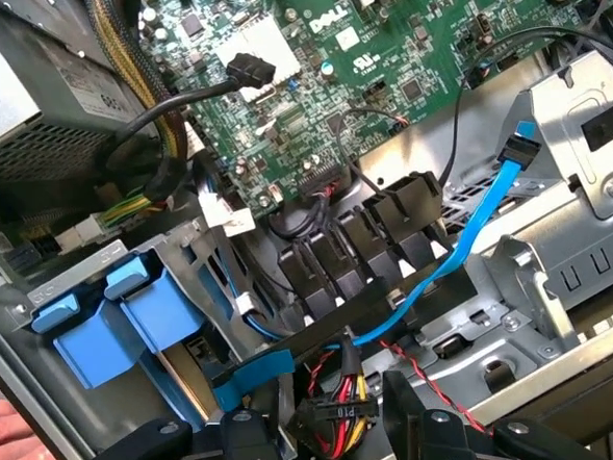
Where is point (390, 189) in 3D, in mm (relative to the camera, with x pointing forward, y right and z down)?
(243, 50, -24)

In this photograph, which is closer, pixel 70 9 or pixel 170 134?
pixel 170 134

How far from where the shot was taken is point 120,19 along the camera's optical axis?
19.9 centimetres

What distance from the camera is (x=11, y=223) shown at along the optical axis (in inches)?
7.19

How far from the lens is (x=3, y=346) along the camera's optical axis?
0.511 feet

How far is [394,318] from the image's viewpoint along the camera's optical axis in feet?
0.662

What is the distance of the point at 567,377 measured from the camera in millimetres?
167

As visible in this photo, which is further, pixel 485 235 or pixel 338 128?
pixel 338 128

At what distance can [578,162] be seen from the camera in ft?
0.735

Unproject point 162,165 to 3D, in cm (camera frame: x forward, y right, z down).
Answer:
(22.0, -7.8, -3.5)

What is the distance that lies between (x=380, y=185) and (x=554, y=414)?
0.626 ft

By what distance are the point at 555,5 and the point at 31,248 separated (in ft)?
1.176

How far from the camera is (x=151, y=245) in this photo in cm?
16.6

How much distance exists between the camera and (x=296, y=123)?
0.292m

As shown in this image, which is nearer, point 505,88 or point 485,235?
point 485,235

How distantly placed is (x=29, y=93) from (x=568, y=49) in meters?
0.345

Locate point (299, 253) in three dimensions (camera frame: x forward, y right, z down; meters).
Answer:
(0.232, -0.004, 0.013)

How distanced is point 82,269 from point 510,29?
312 millimetres

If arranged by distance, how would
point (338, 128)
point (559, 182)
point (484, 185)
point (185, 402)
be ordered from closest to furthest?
point (185, 402) < point (559, 182) < point (338, 128) < point (484, 185)

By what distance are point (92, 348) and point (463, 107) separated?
0.954 ft

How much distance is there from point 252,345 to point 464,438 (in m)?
0.139

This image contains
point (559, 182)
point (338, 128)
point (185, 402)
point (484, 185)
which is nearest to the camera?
point (185, 402)

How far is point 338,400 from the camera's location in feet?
0.475
